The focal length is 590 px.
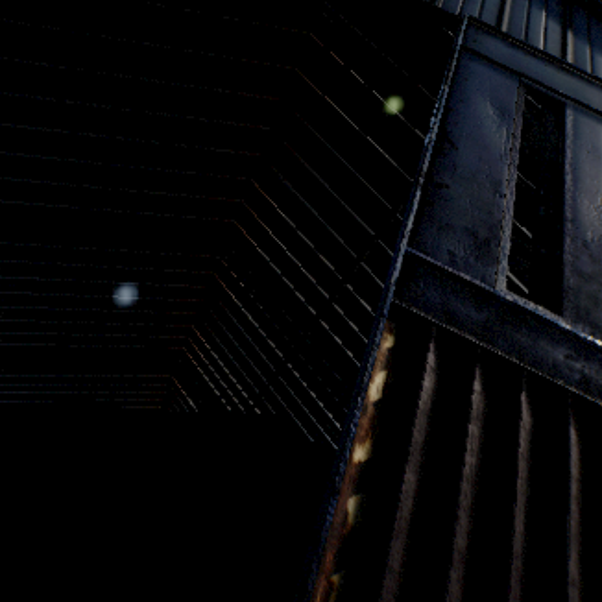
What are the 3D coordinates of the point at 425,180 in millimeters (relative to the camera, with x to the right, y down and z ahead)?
(1487, -1464, 6922)

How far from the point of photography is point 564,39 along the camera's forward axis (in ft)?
33.8

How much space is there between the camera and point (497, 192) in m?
7.22

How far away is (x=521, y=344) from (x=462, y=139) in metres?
2.87

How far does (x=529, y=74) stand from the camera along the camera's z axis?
29.3ft

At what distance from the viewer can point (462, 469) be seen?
5262 mm

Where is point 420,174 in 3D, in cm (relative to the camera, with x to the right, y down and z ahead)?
(142, -153, 691)

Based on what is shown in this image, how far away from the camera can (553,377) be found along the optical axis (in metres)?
6.00

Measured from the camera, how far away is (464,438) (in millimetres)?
5414

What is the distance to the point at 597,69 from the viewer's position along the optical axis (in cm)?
1010

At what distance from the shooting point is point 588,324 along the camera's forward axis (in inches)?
259

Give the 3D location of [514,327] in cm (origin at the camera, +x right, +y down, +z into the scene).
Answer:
(216, 21, 623)

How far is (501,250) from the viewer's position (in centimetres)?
672
